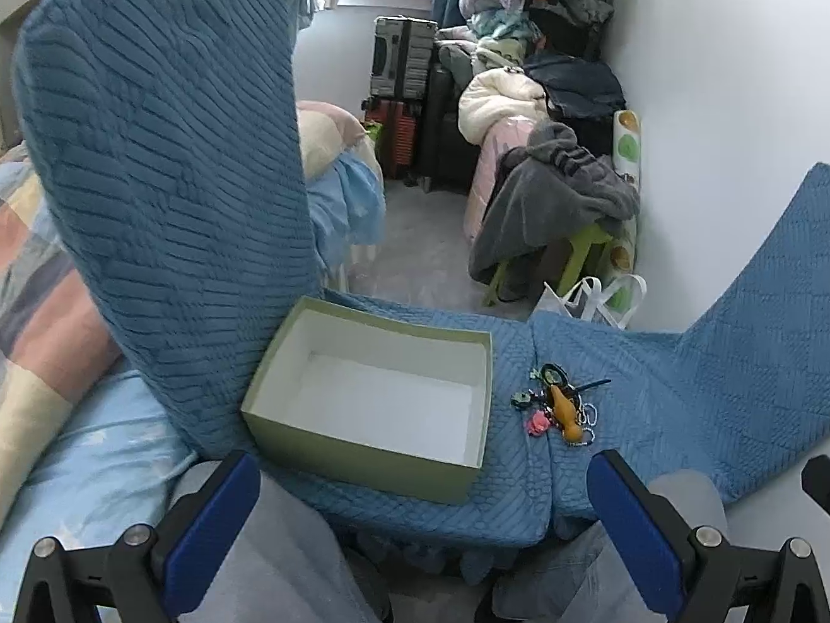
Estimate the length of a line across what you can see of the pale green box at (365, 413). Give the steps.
Actual span: about 19.5 cm
Endpoints: (352, 482), (384, 317)
Span in pixels = sqrt((384 - 352)^2 + (482 - 317)^2) = 168 px
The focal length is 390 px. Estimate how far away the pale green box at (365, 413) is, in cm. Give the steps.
Distance = focal length * actual span / span in pixels = 390 * 19.5 / 168 = 45.3 cm
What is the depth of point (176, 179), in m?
0.233
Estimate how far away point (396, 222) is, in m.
1.574
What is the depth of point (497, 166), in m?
1.079
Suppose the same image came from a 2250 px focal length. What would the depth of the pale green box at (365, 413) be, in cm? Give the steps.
Distance = focal length * actual span / span in pixels = 2250 * 19.5 / 168 = 261.2 cm
